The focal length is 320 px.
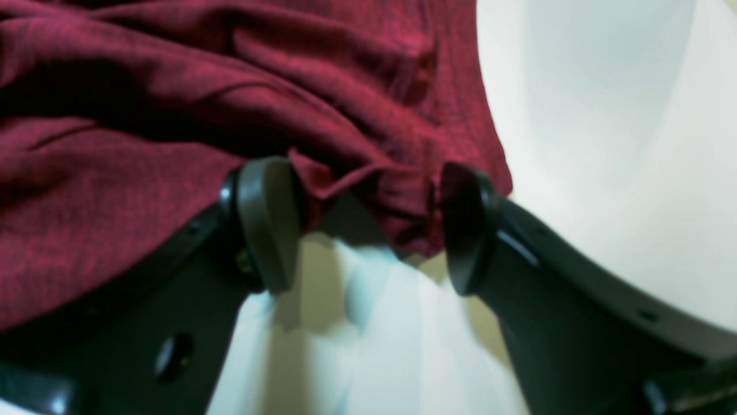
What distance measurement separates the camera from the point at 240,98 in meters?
0.10

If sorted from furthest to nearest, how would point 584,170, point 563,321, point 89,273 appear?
point 584,170
point 89,273
point 563,321

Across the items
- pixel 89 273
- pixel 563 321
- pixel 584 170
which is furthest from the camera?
pixel 584 170

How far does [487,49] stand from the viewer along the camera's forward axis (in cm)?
14.4

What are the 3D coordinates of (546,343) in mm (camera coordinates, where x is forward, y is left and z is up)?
(67, -38, -29)

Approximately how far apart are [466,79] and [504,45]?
0.04 metres

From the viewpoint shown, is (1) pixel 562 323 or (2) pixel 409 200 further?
(2) pixel 409 200

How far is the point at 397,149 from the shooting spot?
0.11 metres

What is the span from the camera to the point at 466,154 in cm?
12.1

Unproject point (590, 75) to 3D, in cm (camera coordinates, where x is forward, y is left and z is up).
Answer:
(16.2, -11.4, 6.8)

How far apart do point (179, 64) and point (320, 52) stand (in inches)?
1.87

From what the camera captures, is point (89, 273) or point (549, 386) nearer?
point (549, 386)

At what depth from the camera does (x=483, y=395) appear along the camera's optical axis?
0.385 ft

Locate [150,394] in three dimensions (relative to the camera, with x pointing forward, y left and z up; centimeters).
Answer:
(5.8, 4.0, -3.4)

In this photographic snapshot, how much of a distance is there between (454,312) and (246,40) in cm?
12.7

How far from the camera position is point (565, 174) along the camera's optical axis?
5.70 inches

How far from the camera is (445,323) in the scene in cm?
12.0

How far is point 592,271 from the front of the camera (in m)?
0.06

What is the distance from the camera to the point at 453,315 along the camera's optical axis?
0.12 metres

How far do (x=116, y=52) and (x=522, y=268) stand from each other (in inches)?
5.19

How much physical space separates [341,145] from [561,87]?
121 mm

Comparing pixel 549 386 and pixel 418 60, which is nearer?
pixel 549 386

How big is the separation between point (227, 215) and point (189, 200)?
1.60 inches
